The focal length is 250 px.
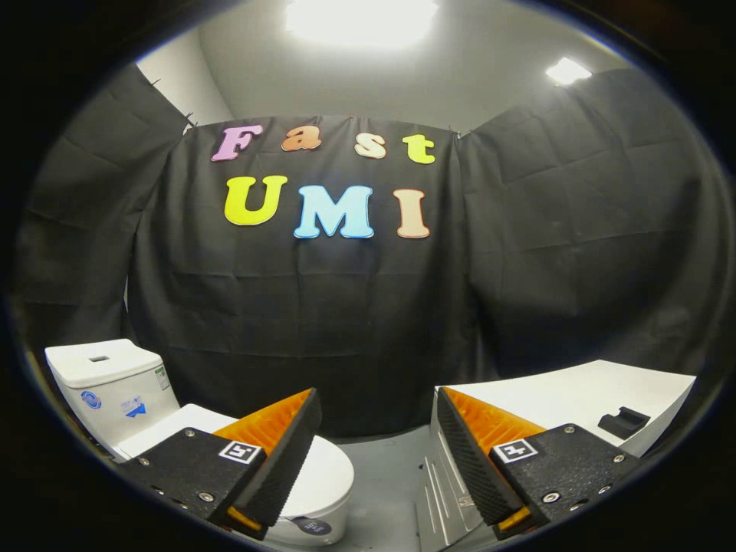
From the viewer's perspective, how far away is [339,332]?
3.447ft

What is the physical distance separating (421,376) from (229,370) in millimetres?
897

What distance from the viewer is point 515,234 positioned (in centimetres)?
95.1

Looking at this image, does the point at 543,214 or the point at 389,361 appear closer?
the point at 543,214

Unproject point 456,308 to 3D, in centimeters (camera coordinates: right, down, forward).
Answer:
(40.9, 17.2, 110.4)

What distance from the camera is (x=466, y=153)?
1.233 m

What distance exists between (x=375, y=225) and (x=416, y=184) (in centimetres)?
36.7

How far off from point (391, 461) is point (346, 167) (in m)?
1.584

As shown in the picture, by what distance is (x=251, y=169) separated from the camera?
108.8 cm

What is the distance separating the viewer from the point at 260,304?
1.000m

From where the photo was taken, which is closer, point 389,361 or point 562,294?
point 562,294

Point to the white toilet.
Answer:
[141, 415]

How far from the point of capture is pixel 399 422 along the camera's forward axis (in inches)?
41.70

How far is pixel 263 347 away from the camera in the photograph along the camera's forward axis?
0.973 m

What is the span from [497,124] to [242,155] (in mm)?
1422

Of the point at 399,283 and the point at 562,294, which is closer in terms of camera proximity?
the point at 562,294

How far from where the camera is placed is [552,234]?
0.803 meters

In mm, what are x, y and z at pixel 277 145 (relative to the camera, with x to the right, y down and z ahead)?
(-506, -816, 1134)
